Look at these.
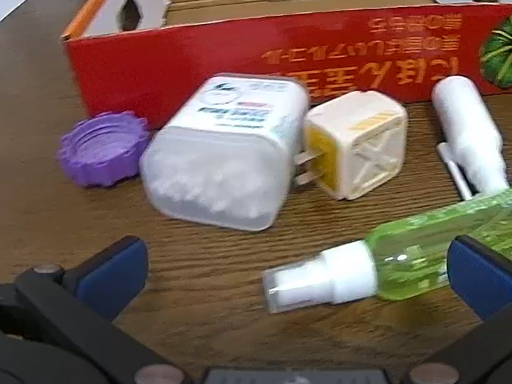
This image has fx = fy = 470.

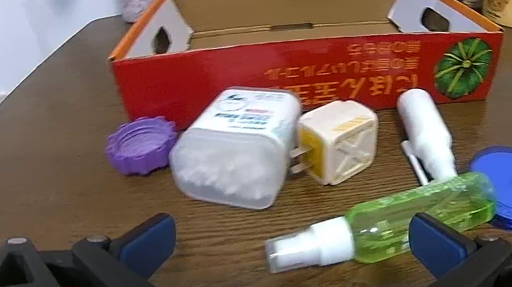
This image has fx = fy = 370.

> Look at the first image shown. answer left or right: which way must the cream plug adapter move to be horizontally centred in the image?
Left.
